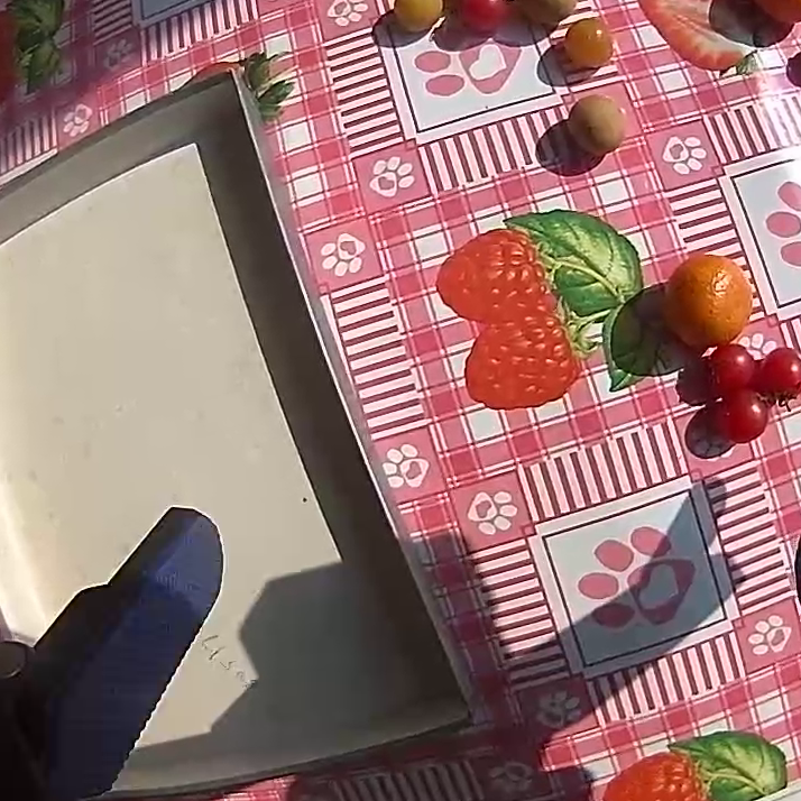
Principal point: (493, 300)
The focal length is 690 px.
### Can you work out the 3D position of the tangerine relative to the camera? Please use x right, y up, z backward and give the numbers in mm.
(79, 6, -259)

